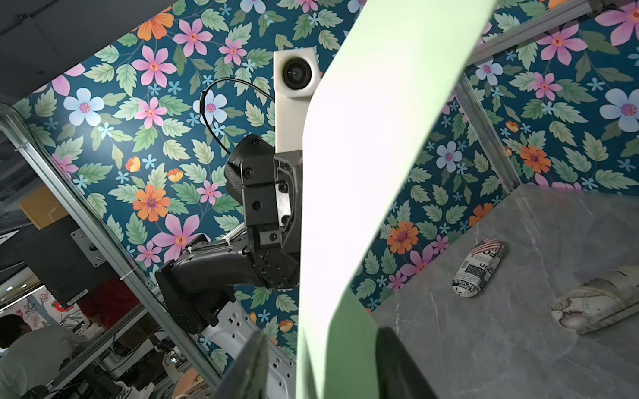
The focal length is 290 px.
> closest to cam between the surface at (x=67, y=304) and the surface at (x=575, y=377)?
The nearer one is the surface at (x=575, y=377).
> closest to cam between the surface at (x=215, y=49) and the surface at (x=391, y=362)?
The nearer one is the surface at (x=391, y=362).
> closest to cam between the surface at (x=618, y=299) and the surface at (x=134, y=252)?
The nearer one is the surface at (x=618, y=299).
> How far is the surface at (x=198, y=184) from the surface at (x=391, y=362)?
My estimate is 787 millimeters.
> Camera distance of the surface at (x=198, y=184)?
The depth is 779 millimeters.
